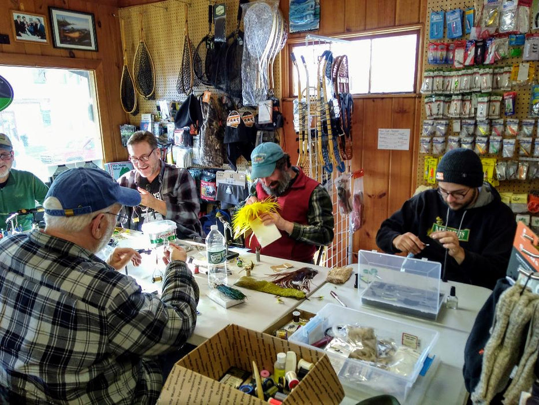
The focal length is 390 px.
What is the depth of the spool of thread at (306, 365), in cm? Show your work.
Edge pixels: (297, 363), (313, 366)
Physical span: about 5.0 cm
Span in pixels = sqrt((313 - 297)^2 + (366 - 363)^2) = 16 px
Distance = focal length * physical span / span in pixels = 390 * 5.0 / 16 = 121.9 cm
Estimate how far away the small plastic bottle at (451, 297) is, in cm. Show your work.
Edge pixels: (451, 285), (451, 309)
Physical span: about 10.4 cm
Span in pixels = 309 - 285 = 24 px
Distance = focal length * physical span / span in pixels = 390 * 10.4 / 24 = 169.0 cm
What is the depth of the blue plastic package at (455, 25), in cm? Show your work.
Edge pixels: (454, 9), (454, 39)
Physical span: about 23.5 cm
Span in pixels = 39 - 9 = 30 px
Distance = focal length * physical span / span in pixels = 390 * 23.5 / 30 = 305.5 cm
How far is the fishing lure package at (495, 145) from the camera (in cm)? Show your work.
Edge pixels: (495, 136), (495, 155)
Physical span: about 15.0 cm
Span in pixels = 155 - 136 = 19 px
Distance = focal length * physical span / span in pixels = 390 * 15.0 / 19 = 307.9 cm
